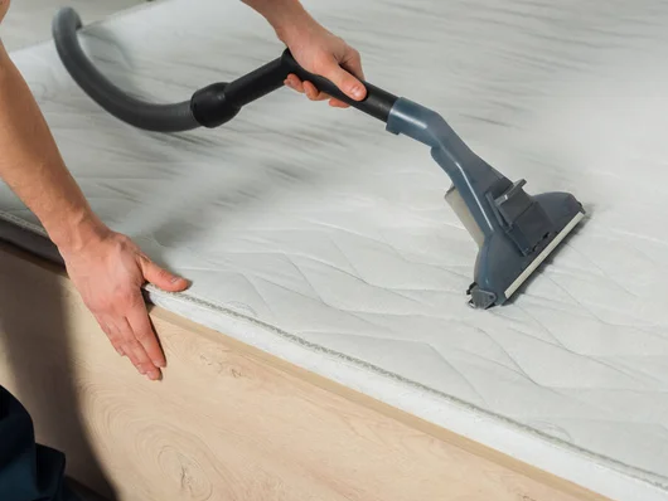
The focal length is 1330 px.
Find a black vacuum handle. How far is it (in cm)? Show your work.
Location: (269, 82)
Opposite edges: (193, 97), (392, 95)
Size in pixels = sqrt((392 - 193)**2 + (97 - 95)**2) = 199 px
Real size ~ 25.0 cm
Depth = focal length * real size / size in pixels = 1330 * 25.0 / 199 = 167.1 cm
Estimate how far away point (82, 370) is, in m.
1.627
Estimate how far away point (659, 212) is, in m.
1.577
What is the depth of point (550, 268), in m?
1.509
